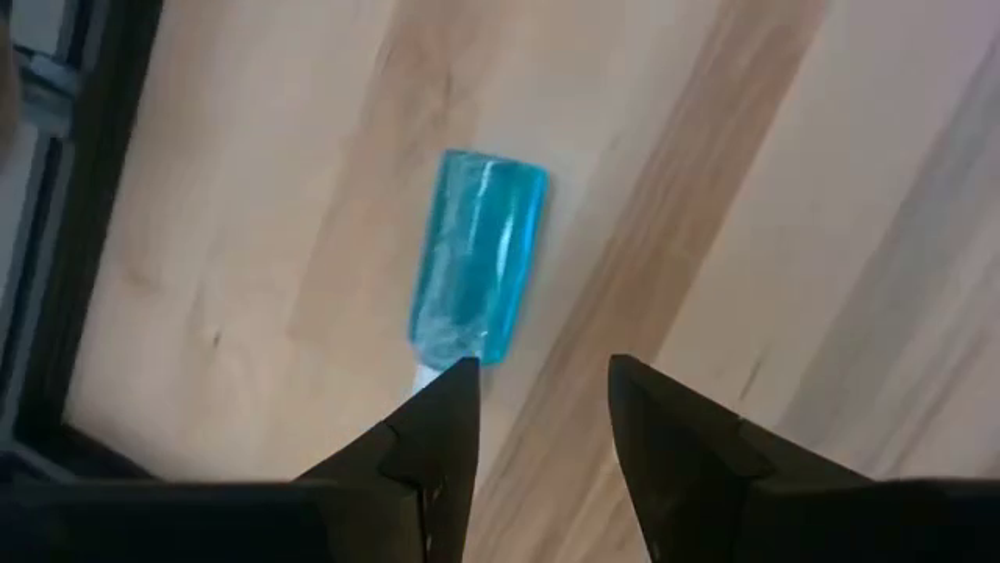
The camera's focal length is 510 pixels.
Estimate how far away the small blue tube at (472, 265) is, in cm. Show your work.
Physical span ≈ 3.6 cm
Endpoints: (422, 255), (529, 277)
Span in the image = sqrt((529 - 422)^2 + (277 - 255)^2) = 109 px
Depth = focal length * physical span / span in the image = 510 * 3.6 / 109 = 16.8 cm
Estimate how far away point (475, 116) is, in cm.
17.3
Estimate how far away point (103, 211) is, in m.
0.210
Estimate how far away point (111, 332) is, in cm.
21.9
